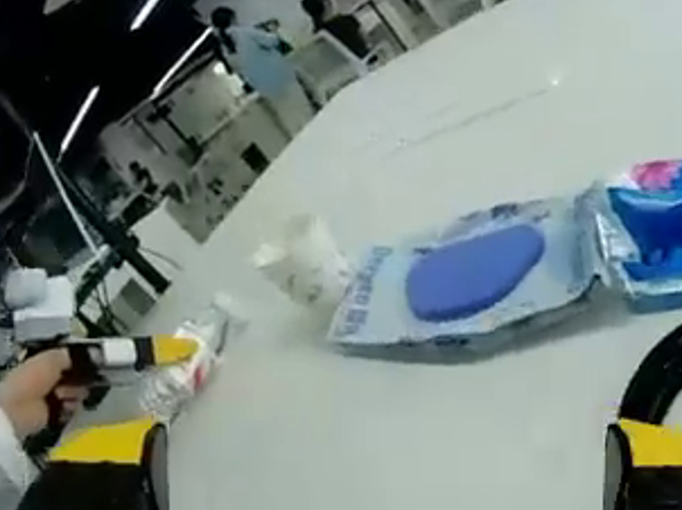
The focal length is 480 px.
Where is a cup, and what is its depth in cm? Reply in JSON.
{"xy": [301, 262], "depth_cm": 35.9}
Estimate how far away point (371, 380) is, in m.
0.313
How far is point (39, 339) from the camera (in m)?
0.352
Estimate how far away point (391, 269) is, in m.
0.380
